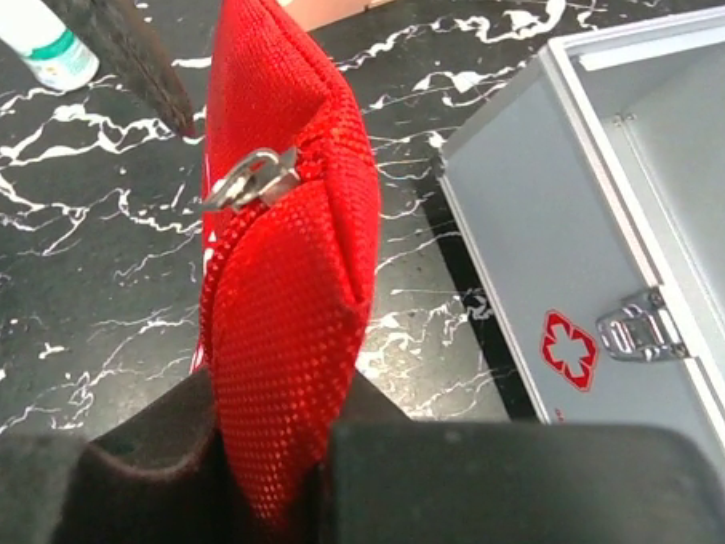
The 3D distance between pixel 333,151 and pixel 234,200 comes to 1.3 cm.
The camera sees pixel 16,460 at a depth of 3.2 cm.
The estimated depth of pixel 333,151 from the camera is 7.3 cm.
